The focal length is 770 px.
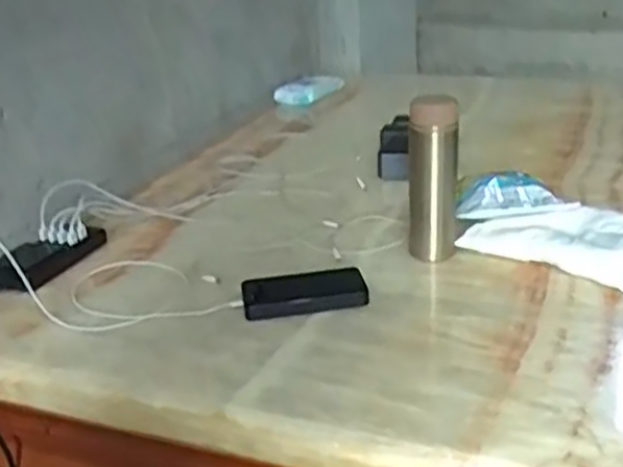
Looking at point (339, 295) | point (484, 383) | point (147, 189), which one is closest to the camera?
point (484, 383)

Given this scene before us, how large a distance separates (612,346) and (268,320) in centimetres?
41.4

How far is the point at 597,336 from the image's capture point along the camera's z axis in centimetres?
90.3

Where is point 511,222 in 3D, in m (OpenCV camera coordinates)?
(0.300, -0.016, 1.144)

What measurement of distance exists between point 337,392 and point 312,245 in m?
0.438

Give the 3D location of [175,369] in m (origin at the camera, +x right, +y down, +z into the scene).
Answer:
(-0.158, 0.158, 0.898)

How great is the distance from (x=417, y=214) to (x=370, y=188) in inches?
14.83

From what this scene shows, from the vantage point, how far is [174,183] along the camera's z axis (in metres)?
1.547

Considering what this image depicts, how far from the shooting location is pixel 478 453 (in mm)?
735

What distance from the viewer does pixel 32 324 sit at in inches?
41.39

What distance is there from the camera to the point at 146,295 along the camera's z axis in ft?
3.503

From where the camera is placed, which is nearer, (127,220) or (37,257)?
(37,257)

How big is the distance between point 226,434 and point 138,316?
291mm

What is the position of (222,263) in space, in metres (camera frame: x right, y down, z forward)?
(-0.133, 0.045, 1.155)

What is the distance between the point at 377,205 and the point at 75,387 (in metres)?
0.730

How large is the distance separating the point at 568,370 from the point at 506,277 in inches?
9.17

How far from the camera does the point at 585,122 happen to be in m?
1.756

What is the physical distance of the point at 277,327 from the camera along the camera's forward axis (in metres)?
0.960

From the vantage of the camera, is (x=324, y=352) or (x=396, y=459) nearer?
(x=396, y=459)

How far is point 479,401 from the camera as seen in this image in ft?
2.602

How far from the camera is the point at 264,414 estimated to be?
0.790 meters

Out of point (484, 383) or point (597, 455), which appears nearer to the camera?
point (597, 455)

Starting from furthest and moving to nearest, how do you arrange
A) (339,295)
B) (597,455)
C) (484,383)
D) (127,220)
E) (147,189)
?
(147,189) → (127,220) → (339,295) → (484,383) → (597,455)
